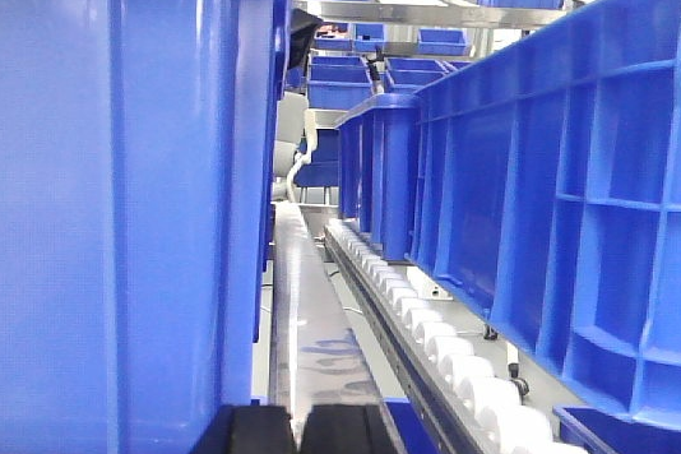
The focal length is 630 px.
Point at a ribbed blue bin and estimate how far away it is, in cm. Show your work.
Location: (563, 197)
Opposite edges: (560, 21), (560, 376)
Size in pixels = 376 − 21 = 355 px
True size ≈ 16.0 cm
Depth = focal length × true size / size in pixels = 630 × 16.0 / 355 = 28.4 cm
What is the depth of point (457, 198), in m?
0.473
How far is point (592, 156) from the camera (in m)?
0.261
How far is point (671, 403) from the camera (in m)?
0.238
